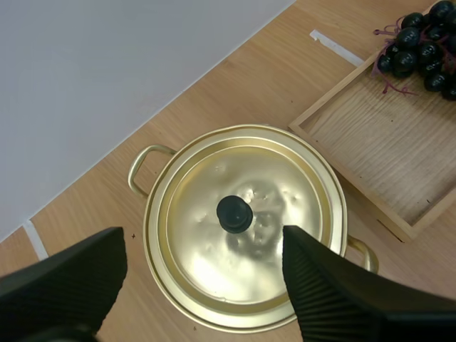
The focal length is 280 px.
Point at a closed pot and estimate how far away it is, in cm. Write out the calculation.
Position in the image: (285, 179)
Opposite edges: (178, 309), (306, 143)
Size in the image = sqrt((306 - 178)^2 + (309 - 143)^2) = 210 px
Physical size: about 17.4 cm
Distance from the camera = focal length * physical size / size in the image = 280 * 17.4 / 210 = 23.2 cm
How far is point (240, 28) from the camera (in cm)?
36.8
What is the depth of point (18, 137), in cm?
27.9
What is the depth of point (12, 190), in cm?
31.9
